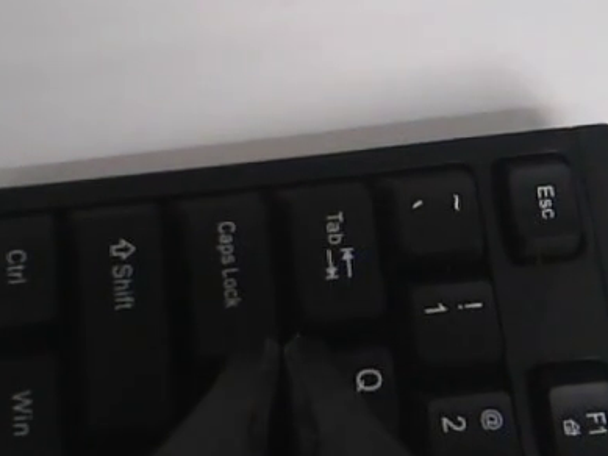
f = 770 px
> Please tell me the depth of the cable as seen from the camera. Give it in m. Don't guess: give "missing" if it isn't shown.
missing
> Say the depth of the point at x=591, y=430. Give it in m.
0.132
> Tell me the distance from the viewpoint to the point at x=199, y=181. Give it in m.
0.142
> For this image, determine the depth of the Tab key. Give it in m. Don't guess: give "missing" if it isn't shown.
0.137
